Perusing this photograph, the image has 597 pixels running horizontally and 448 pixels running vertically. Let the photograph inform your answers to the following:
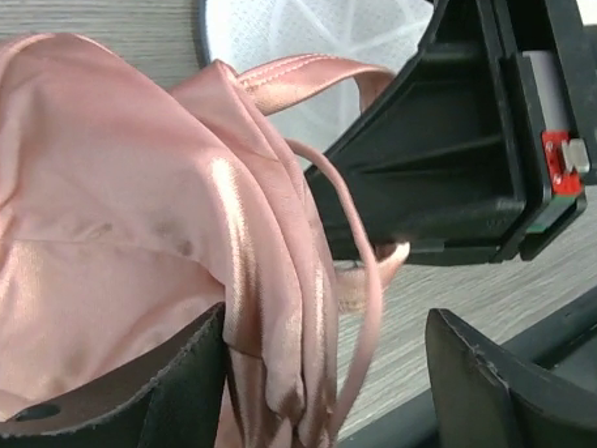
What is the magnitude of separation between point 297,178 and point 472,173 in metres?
0.06

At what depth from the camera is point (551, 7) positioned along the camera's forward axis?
15.3 centimetres

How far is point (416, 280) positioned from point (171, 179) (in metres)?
0.20

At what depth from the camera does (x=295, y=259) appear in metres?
0.13

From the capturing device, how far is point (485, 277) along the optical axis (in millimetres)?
333

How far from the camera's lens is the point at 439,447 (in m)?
0.30

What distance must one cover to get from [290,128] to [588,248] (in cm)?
29.3

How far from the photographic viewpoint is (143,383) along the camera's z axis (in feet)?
0.29

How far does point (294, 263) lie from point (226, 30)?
6.09 inches

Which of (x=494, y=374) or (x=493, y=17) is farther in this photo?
(x=493, y=17)

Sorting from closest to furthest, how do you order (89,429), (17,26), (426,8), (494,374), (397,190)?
(89,429) < (494,374) < (397,190) < (17,26) < (426,8)

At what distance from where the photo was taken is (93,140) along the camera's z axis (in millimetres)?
137

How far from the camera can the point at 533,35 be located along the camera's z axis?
0.538ft

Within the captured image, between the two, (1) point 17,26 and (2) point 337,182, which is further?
(1) point 17,26

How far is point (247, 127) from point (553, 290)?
32.2cm

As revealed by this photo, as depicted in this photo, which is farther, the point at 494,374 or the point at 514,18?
the point at 514,18

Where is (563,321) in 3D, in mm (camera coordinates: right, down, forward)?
(209, 77, 383)

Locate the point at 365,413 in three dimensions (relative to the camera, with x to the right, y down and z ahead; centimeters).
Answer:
(3.6, 10.2, 27.0)

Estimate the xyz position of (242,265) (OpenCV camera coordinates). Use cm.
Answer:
(-1.4, 1.0, 12.8)

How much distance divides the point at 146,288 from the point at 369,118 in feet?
0.29

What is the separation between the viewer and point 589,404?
0.07 meters

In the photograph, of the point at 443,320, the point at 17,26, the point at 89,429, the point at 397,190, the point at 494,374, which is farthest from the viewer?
the point at 17,26

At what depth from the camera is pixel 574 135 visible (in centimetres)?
13.9
